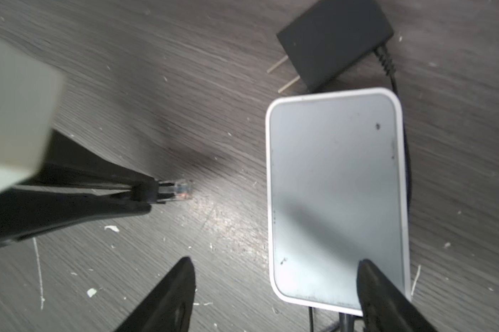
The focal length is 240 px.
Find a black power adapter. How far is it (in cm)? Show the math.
Position in the image: (334, 33)
Endpoints: (279, 31), (393, 32)
Apparent size = sqrt((393 - 279)^2 + (32 - 31)^2) = 114 px
Actual size: about 5.7 cm
Depth = focal length * actual size / apparent size = 240 * 5.7 / 114 = 12.0 cm
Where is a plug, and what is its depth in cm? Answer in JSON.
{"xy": [179, 190], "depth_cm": 14.5}
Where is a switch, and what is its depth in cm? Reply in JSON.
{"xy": [337, 184], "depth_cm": 12.2}
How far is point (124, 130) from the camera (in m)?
0.20
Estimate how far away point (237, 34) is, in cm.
16.7
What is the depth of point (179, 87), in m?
0.18
